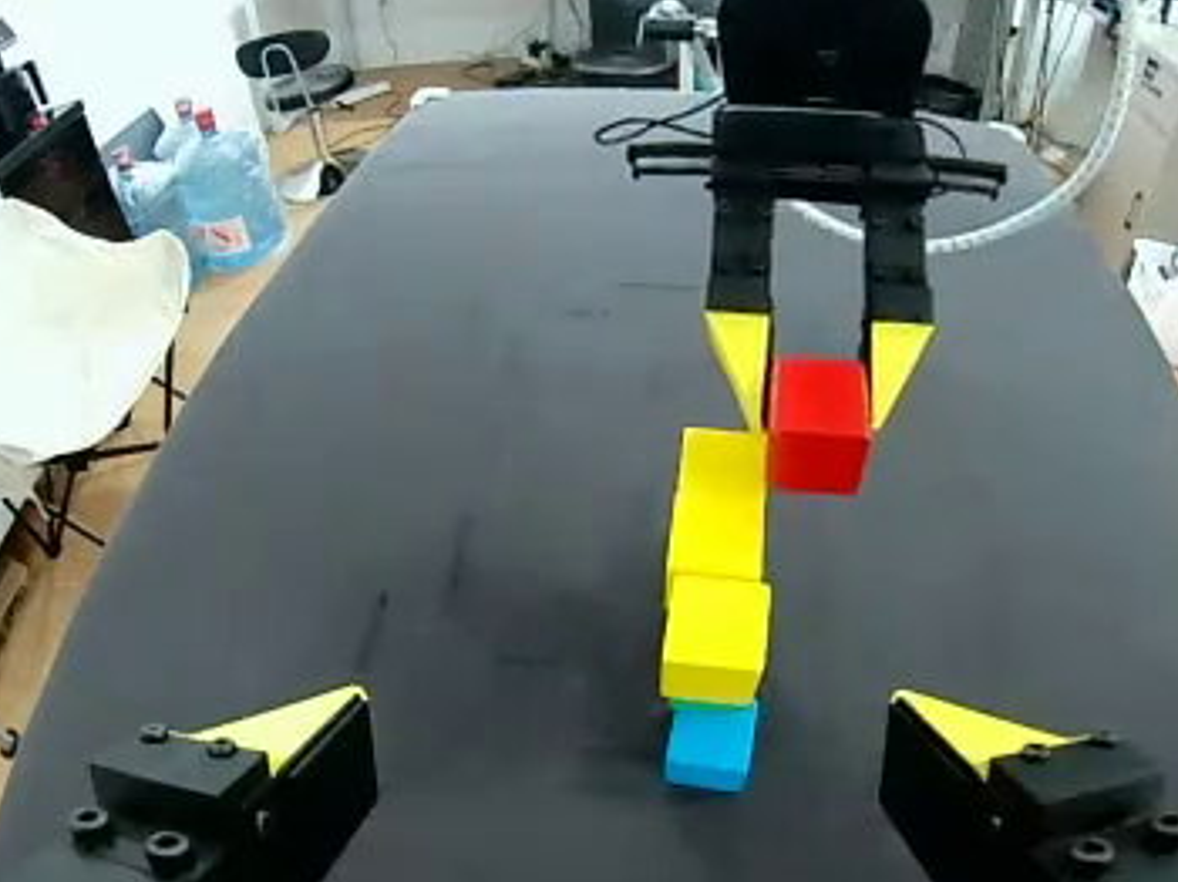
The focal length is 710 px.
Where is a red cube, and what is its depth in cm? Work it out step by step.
Location: (819, 395)
Edges: (821, 358), (821, 493)
Size in the image = 493 - 358 = 135 px
Real size ≈ 4.2 cm
Distance from the camera = focal length * real size / size in the image = 710 * 4.2 / 135 = 22.1 cm
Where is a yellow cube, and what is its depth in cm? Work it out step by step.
Location: (715, 648)
Edges: (710, 700), (721, 579)
Size in the image = sqrt((721 - 710)^2 + (700 - 579)^2) = 121 px
Real size ≈ 3.8 cm
Distance from the camera = focal length * real size / size in the image = 710 * 3.8 / 121 = 22.3 cm
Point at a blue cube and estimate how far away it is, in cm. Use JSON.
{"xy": [715, 738], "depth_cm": 23.9}
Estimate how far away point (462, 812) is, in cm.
24.8
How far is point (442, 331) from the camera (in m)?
0.441
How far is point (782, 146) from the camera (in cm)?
23.1
